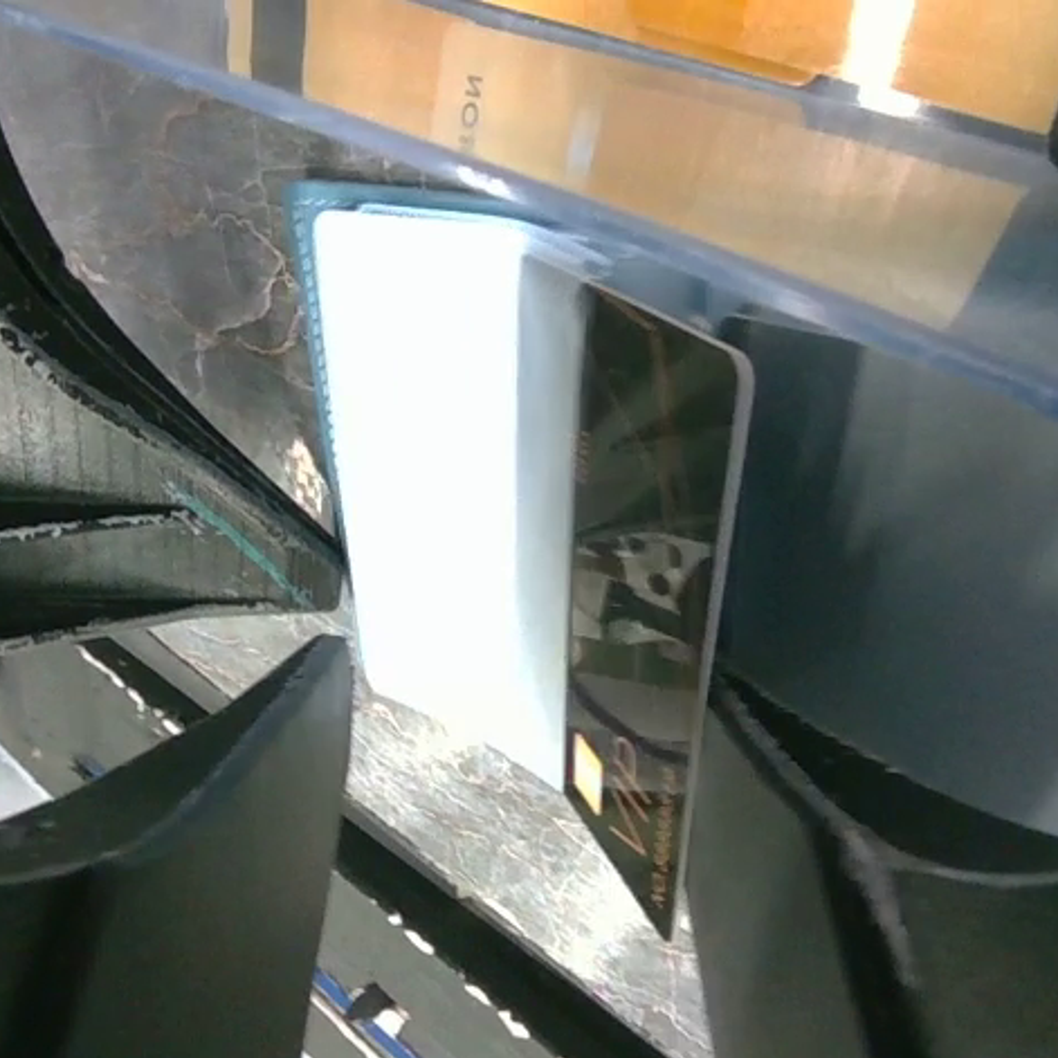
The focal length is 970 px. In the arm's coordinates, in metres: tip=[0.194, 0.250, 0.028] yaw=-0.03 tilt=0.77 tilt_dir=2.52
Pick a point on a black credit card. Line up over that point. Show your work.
Black credit card: pixel (661, 594)
Where the gripper would land: (540, 630)
Offset right in the picture ≈ 0.027 m
Offset up in the picture ≈ 0.022 m
Picture right, in the arm's axes = (cos(yaw), sin(yaw)) = (cos(-0.03), sin(-0.03)) = (1.000, -0.030)
Picture up, in the arm's axes = (-sin(yaw), cos(yaw)) = (0.030, 1.000)
Move = offset right × picture right + offset up × picture up = 0.027 × (1.000, -0.030) + 0.022 × (0.030, 1.000) = (0.028, 0.021) m
Goal = tip + move = (0.194, 0.250) + (0.028, 0.021) = (0.222, 0.271) m
Distance to move = √(0.028² + 0.021²) = 0.035 m
Lined up already (within 0.02 m)? 0.035 ≥ 0.02, so no
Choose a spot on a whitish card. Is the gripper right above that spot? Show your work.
Whitish card: pixel (432, 484)
Where the gripper would land: (540, 630)
Offset right in the picture ≈ -0.027 m
Offset up in the picture ≈ 0.017 m
Picture right, in the arm's axes = (cos(yaw), sin(yaw)) = (cos(-0.03), sin(-0.03)) = (1.000, -0.030)
Picture up, in the arm's axes = (-sin(yaw), cos(yaw)) = (0.030, 1.000)
Move = offset right × picture right + offset up × picture up = -0.027 × (1.000, -0.030) + 0.017 × (0.030, 1.000) = (-0.026, 0.018) m
Goal = tip + move = (0.194, 0.250) + (-0.026, 0.018) = (0.168, 0.268) m
Distance to move = √((-0.026)² + 0.018²) = 0.032 m
Lined up (within 0.02 m)? 0.032 ≥ 0.02, so no
